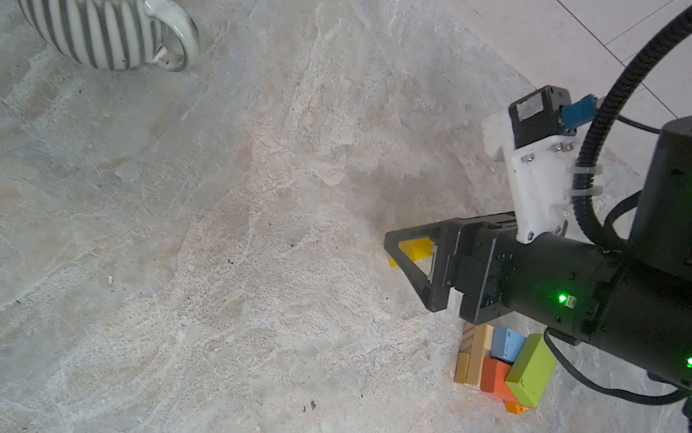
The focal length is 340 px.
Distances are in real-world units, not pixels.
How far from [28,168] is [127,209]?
0.068 metres

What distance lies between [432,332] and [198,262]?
0.246m

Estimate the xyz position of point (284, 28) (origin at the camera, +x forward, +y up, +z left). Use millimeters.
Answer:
(366, 176, 66)

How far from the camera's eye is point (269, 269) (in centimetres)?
28.7

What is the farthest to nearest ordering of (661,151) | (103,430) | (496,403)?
(496,403) → (103,430) → (661,151)

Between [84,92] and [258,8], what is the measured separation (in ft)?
0.606

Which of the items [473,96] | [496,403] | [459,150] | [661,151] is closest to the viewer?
[661,151]

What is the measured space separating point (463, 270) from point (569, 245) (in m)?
0.063

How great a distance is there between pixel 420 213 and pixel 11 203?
14.23 inches

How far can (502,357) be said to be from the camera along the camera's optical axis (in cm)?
33.9

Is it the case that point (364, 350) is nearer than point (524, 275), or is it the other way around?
point (524, 275)

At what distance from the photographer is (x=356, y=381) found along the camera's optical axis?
300 mm

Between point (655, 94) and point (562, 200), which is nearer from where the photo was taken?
point (562, 200)

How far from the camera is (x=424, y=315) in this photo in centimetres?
35.9

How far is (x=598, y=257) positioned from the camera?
0.724ft

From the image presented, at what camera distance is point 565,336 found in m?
0.233

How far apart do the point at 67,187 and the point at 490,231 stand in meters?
0.301

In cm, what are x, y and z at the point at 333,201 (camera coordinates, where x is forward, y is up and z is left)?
(34.0, 1.1, 1.5)

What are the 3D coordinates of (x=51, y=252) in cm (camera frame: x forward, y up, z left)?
(21.2, -2.3, 20.8)

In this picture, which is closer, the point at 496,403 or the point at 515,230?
the point at 515,230

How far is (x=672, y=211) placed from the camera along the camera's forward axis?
0.173m

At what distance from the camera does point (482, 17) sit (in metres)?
0.529

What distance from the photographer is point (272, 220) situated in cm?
30.1
